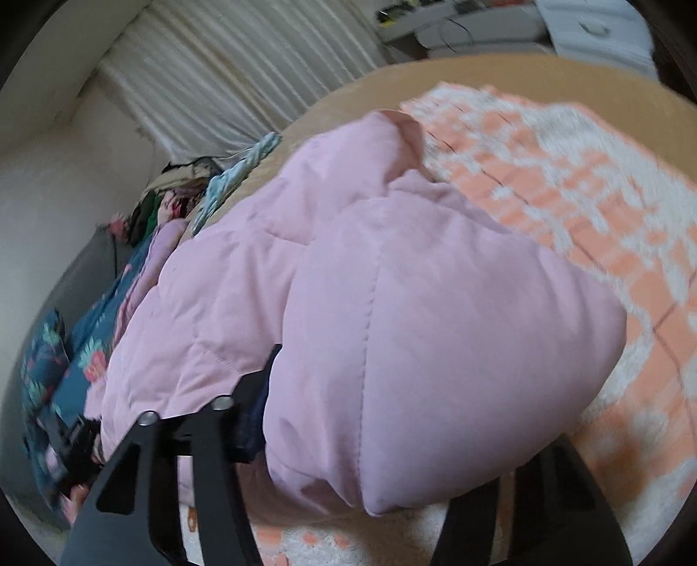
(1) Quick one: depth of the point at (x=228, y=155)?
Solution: 2186 mm
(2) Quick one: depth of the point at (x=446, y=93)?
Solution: 320 mm
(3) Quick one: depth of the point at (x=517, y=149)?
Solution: 172 mm
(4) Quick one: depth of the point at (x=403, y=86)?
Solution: 500 mm
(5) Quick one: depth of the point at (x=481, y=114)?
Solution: 229 mm
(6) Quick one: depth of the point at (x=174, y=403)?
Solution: 104 mm
